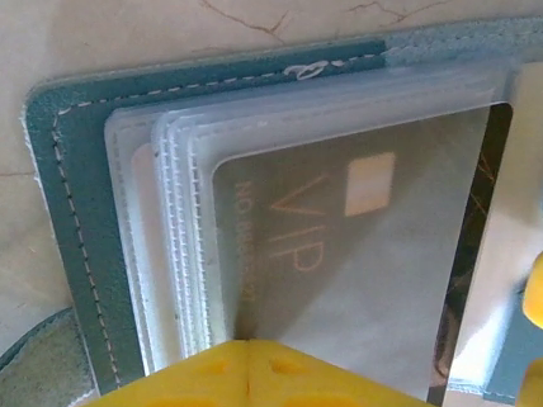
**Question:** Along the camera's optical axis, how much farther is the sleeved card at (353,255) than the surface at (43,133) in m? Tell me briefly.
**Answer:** 0.022 m more distance.

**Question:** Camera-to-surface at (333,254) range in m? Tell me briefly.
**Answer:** I'd say 0.090 m.

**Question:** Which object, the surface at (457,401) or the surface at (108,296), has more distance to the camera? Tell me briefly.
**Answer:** I'd go with the surface at (457,401).

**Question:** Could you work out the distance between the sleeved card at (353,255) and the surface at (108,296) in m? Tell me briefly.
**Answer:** Just about 0.044 m.

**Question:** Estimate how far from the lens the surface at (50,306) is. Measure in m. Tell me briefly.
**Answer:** About 0.087 m from the camera.

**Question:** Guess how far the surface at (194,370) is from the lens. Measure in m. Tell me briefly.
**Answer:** About 0.078 m from the camera.

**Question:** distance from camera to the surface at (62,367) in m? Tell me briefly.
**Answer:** About 0.089 m from the camera.

